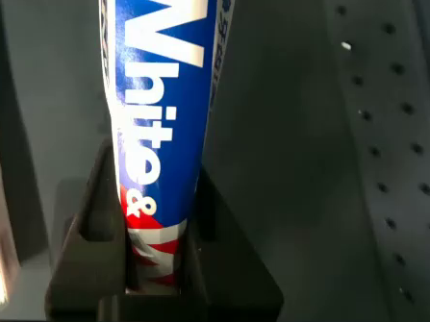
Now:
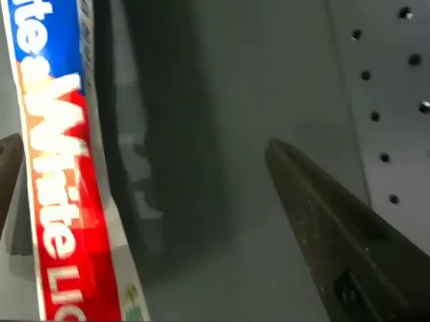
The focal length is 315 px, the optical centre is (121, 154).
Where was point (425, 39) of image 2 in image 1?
[397, 10]
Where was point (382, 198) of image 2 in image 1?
[365, 151]
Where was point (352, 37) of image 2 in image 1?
[338, 12]
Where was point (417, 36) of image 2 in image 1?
[390, 7]
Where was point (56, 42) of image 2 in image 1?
moved
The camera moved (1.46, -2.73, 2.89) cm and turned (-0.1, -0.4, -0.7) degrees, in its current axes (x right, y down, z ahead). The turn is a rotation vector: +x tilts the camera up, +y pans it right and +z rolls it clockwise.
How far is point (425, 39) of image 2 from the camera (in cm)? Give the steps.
Same point in image 1: (397, 10)
Lens distortion: too large to triangulate
Depth: about 15.7 cm
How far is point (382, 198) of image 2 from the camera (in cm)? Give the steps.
Same point in image 1: (365, 151)
Lens distortion: too large to triangulate
Depth: about 18.7 cm
